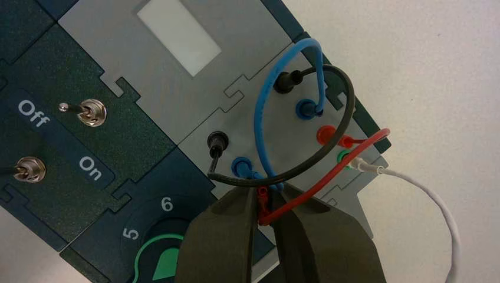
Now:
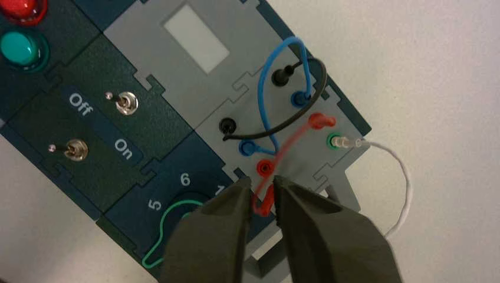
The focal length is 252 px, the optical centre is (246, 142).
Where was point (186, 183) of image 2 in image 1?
[168, 208]
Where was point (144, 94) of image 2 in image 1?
[114, 102]
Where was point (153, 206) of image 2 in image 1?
[128, 235]
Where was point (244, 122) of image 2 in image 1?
[239, 137]
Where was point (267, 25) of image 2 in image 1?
[269, 16]
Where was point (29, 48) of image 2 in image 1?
out of view
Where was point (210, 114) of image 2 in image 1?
[196, 126]
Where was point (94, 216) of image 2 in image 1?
[57, 246]
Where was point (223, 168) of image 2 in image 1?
[213, 191]
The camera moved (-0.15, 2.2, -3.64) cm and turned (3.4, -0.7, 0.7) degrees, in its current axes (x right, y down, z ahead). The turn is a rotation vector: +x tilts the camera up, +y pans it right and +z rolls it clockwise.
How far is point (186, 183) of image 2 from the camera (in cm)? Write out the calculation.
Same point in image 1: (168, 208)
Lens distortion: small
With the camera's turn undone = (168, 208) rotated by (-3.4, 0.7, -0.7) degrees = (171, 225)
Parallax in y = 225 - 183 = 42 px
Pixels from centre = 225 - 142 = 83 px
Depth = (focal length * move down - pixels from centre * move ahead) / parallax = (252 * 2.2 - 83 * (-3.64)) / 42 = (554.4 - (-302.12)) / 42 = 856.52 / 42 = 20.4 cm
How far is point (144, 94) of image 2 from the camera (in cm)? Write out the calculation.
Same point in image 1: (114, 102)
Lens distortion: small
With the camera's turn undone = (114, 102) rotated by (-3.4, 0.7, -0.7) degrees = (118, 119)
Parallax in x = 118 - 144 = -26 px
Pixels from centre = 118 - 246 = -128 px
Depth = (focal length * move right - pixels from centre * move ahead) / parallax = (252 * (-0.15) - (-128) * (-3.64)) / (-26) = (-37.8 - 465.92) / (-26) = -503.72 / (-26) = 19.4 cm
